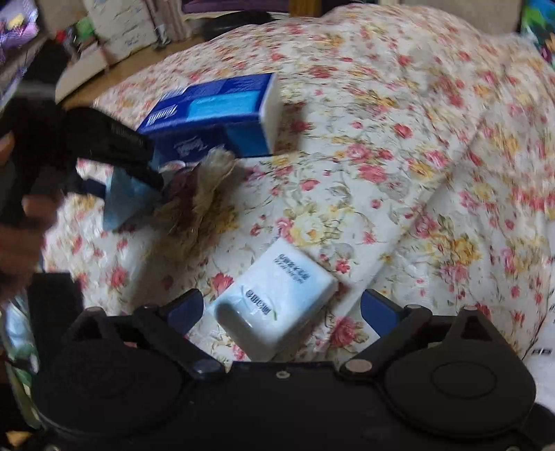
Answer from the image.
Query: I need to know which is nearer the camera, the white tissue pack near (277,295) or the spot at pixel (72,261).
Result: Of the white tissue pack near (277,295) and the spot at pixel (72,261), the shallower in depth is the white tissue pack near (277,295).
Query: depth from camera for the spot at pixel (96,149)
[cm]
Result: The spot at pixel (96,149) has a depth from the camera of 14.0 cm.
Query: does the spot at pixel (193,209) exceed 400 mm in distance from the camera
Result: No.
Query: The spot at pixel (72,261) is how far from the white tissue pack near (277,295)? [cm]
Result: The distance separating the white tissue pack near (277,295) and the spot at pixel (72,261) is roughly 25.5 cm.
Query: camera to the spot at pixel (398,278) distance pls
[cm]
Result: Looking through the camera, the spot at pixel (398,278) is about 17.0 cm away.
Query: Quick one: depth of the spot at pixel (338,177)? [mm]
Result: The spot at pixel (338,177) has a depth from the camera of 222 mm.
